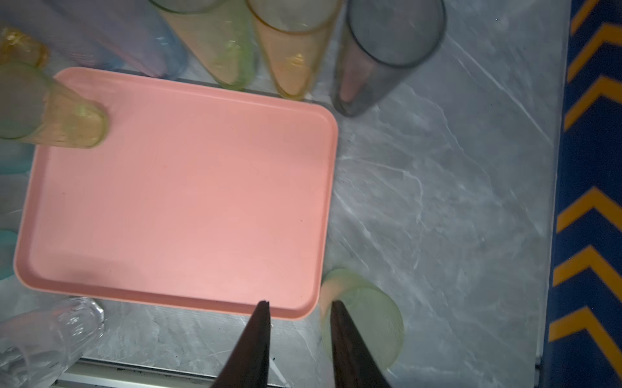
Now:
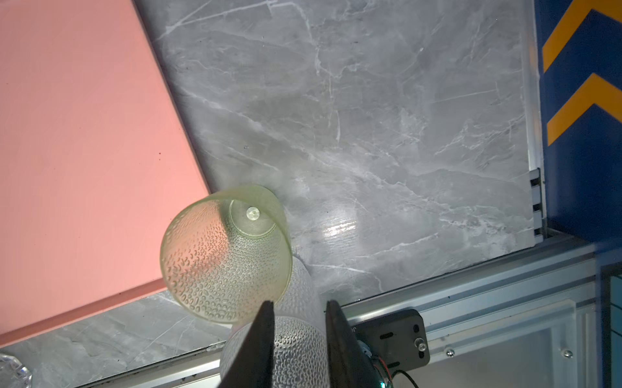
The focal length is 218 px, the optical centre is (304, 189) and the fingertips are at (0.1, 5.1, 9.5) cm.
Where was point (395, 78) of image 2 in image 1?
[462, 248]
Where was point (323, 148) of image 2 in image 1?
[402, 268]
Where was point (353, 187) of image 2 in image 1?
[412, 305]
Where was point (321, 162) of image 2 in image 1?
[397, 277]
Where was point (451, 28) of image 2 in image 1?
[503, 236]
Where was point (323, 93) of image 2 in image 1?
[416, 235]
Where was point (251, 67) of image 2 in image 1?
[379, 199]
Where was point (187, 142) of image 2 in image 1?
[323, 223]
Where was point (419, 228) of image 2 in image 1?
[447, 361]
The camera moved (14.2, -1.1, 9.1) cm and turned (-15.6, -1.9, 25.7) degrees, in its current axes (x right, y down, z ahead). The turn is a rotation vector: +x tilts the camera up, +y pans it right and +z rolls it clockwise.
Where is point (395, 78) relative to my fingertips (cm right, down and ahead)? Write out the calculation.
In image 1: (462, 248)
Lens distortion: small
Corrected for the turn = (462, 248) rotated by (15.6, 1.9, -25.7) degrees = (472, 112)
Disparity in x = 472 - 395 = 77 px
Pixels from centre = 472 - 304 = 168 px
Depth = (focal length * move right - pixels from centre * move ahead) / disparity = (218 * 14.2 - 168 * 9.1) / 77 = (3095.6 - 1528.8) / 77 = 1566.8 / 77 = 20.3 cm
Right of the camera: about 8.6 cm
Down from the camera: about -9.7 cm
Offset = (right, down, depth) - fingertips = (8.6, -9.7, 20.3) - (0.1, 5.1, 9.5) = (8.5, -14.8, 10.8) cm
Between the fingers? no
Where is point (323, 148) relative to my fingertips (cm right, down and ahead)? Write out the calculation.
In image 1: (402, 268)
Lens distortion: small
Corrected for the turn = (402, 268) rotated by (15.6, 1.9, -25.7) degrees = (419, 158)
Disparity in x = 419 - 323 = 96 px
Pixels from centre = 419 - 304 = 115 px
Depth = (focal length * move right - pixels from centre * move ahead) / disparity = (218 * 14.2 - 115 * 9.1) / 96 = (3095.6 - 1046.5) / 96 = 2049.1 / 96 = 21.3 cm
Right of the camera: about 1.8 cm
Down from the camera: about -3.8 cm
Offset = (right, down, depth) - fingertips = (1.8, -3.8, 21.3) - (0.1, 5.1, 9.5) = (1.7, -8.9, 11.8) cm
Between the fingers? no
